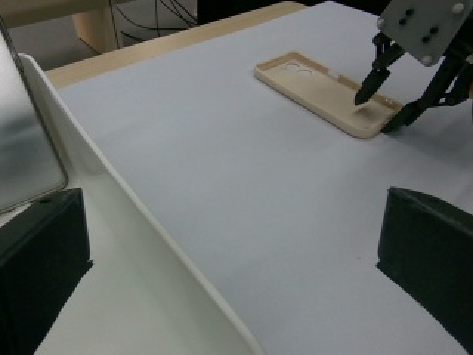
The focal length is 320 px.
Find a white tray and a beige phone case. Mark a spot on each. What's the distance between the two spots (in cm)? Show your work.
White tray: pixel (139, 222), depth ≈ 14.8 cm
Beige phone case: pixel (320, 89), depth ≈ 38.6 cm
Gap in the image plane ≈ 20.9 cm
Depth gap = 38.6 − 14.8 = 23.8 cm
Straight-line distance = √(gap in the image plane² + depth gap²) = √(20.9² + 23.8²) = 31.7 cm
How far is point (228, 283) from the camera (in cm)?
21.1
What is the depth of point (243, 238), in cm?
23.6
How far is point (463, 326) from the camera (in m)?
0.067
